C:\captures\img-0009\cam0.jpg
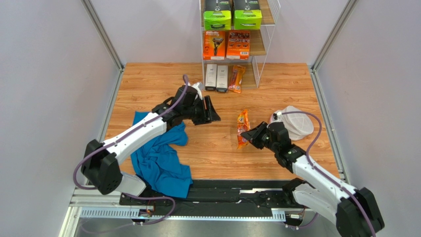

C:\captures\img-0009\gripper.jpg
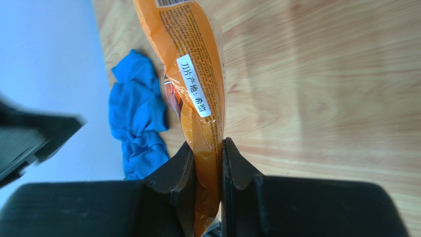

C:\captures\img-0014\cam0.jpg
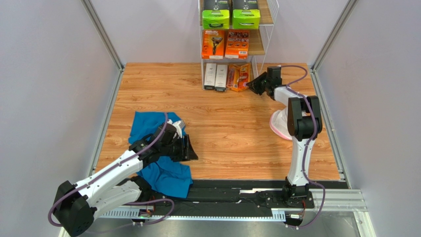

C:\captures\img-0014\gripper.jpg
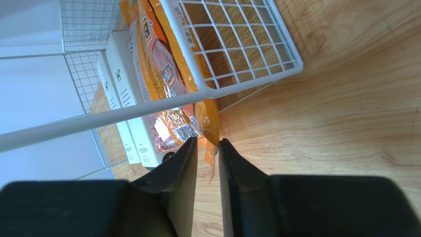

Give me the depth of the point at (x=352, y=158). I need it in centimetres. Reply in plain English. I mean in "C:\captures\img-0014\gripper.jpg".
Seen from the camera, the point at (x=352, y=158) lies at a depth of 12.6 centimetres.
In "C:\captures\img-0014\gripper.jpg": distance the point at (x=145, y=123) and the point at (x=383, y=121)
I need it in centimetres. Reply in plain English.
The distance separating the point at (x=145, y=123) and the point at (x=383, y=121) is roughly 21.5 centimetres.
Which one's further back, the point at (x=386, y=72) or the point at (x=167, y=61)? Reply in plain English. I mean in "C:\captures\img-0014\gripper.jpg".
Of the point at (x=386, y=72) and the point at (x=167, y=61), the one with the larger depth is the point at (x=167, y=61).
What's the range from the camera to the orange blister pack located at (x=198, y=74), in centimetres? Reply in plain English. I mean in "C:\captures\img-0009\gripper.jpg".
From the lens, the orange blister pack located at (x=198, y=74) is about 10.3 centimetres away.
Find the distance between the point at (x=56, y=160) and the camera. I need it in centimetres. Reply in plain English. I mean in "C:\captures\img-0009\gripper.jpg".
The point at (x=56, y=160) appears at a camera distance of 67.4 centimetres.
